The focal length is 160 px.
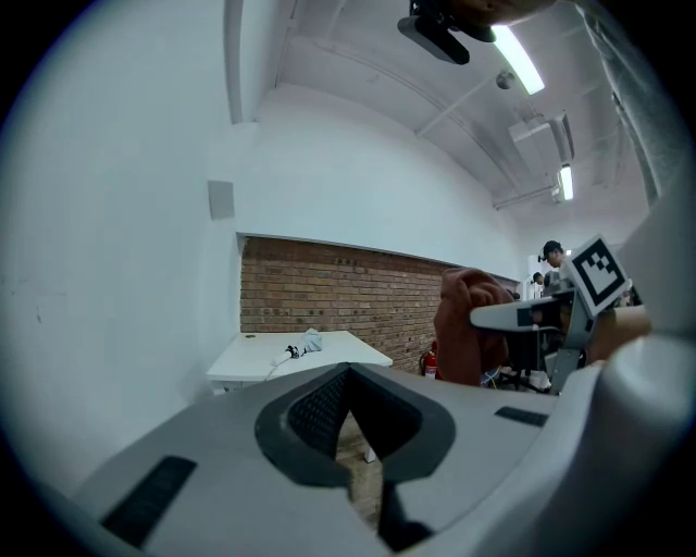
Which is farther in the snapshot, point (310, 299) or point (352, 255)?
point (352, 255)

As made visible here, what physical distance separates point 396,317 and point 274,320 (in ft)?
3.663

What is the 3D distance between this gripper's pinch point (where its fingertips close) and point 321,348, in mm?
841

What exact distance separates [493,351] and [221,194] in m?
1.244

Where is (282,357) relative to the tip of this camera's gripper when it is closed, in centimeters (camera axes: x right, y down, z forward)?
(-30.8, 29.5, 56.5)

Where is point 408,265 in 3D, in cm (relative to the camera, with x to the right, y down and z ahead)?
(63.6, -15.4, 168.5)

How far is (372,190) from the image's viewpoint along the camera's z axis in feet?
4.470

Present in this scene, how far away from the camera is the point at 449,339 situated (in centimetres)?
19.2

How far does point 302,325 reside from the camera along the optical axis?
3.979ft

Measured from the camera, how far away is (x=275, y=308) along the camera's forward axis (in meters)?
1.140

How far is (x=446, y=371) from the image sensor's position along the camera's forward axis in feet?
0.614

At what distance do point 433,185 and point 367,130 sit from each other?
102.8cm

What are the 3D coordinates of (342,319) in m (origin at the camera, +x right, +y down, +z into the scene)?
(-0.054, 0.325, 1.346)

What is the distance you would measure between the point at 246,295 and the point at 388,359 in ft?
3.350

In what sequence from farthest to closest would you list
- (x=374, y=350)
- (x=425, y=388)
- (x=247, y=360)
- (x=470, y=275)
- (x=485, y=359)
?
(x=374, y=350), (x=247, y=360), (x=470, y=275), (x=485, y=359), (x=425, y=388)

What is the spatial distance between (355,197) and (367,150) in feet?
1.994

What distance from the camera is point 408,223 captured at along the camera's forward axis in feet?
4.990

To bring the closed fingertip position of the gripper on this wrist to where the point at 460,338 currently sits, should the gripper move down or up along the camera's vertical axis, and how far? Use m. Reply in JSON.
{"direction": "down", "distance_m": 0.022}

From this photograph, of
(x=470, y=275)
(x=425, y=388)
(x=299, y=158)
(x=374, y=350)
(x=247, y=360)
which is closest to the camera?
(x=425, y=388)

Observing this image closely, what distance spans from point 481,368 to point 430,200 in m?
2.014

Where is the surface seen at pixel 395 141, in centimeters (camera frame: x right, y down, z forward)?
(54.6, -162.3, 154.8)

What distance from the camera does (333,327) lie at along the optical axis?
1.310 m

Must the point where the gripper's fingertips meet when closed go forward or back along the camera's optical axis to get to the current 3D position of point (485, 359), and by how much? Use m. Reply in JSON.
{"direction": "forward", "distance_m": 0.051}

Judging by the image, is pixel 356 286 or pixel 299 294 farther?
pixel 356 286

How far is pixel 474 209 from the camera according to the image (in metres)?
2.224

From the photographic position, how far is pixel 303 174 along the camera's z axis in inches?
43.67

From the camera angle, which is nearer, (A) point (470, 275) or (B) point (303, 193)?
(A) point (470, 275)
